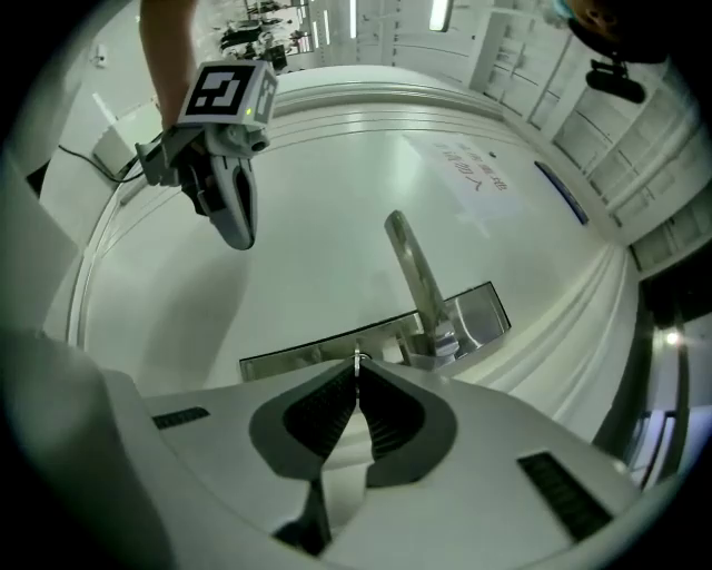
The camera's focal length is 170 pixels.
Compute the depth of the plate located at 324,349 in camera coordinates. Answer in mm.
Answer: 164
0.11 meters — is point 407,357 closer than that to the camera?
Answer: No
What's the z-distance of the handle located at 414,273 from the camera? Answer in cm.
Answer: 13.4
